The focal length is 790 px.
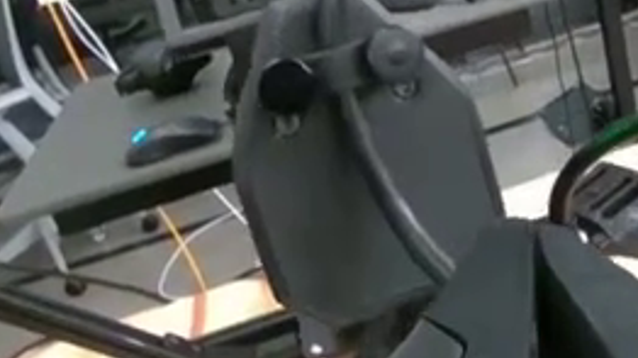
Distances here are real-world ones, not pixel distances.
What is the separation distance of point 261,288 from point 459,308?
764 millimetres

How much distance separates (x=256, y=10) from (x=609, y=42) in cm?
266.0

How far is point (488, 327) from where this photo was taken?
0.235 ft

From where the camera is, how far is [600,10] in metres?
2.62

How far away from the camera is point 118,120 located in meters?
1.31

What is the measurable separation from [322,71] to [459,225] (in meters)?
0.05

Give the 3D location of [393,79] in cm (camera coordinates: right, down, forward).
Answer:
(1.7, -2.2, 17.5)

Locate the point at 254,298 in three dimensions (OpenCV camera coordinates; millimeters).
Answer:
(-59, 117, 824)

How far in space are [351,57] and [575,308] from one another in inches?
4.24

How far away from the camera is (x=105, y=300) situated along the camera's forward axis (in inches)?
110.79

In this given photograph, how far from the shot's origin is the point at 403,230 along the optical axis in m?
0.18

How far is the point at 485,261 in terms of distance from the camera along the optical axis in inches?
3.47

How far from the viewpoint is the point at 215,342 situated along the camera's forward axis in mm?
742

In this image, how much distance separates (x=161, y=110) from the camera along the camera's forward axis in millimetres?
1273

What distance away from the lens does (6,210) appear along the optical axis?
1.11m

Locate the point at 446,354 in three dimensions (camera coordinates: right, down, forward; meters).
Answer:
(0.011, 0.015, 0.068)

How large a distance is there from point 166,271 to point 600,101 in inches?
66.02
